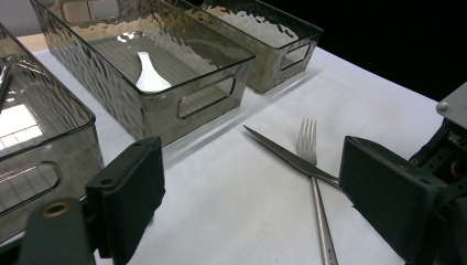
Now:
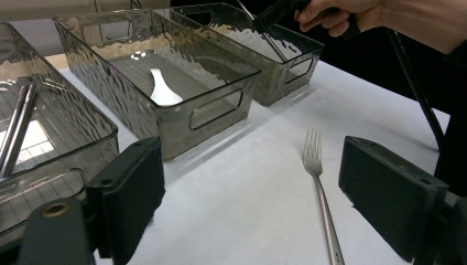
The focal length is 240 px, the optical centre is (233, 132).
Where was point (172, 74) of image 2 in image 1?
[161, 58]
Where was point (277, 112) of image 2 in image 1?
[271, 100]
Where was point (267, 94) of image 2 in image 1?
[261, 81]
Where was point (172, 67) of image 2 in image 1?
[162, 51]
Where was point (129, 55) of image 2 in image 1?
[115, 37]
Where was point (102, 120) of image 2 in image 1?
[79, 108]
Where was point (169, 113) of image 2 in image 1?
[153, 100]
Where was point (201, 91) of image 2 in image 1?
[191, 76]
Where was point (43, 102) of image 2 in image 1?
[18, 85]
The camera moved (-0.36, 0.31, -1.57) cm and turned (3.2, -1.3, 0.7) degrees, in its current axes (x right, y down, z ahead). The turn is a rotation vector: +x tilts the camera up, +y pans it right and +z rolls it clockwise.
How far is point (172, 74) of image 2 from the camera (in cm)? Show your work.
In image 1: (161, 58)
Lens distortion: small
Without the rotation = (161, 58) rotated by (-3.2, 1.3, -0.7) degrees = (167, 74)
Shift in x = 167 - 172 = -5 px, too small to triangulate
Estimated depth ≈ 40.9 cm
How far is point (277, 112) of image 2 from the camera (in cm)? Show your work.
In image 1: (271, 100)
Lens distortion: small
Without the rotation = (271, 100) rotated by (-3.2, 1.3, -0.7) degrees = (276, 113)
Shift in x = 276 - 277 = -1 px, too small to triangulate
Estimated depth ≈ 37.9 cm
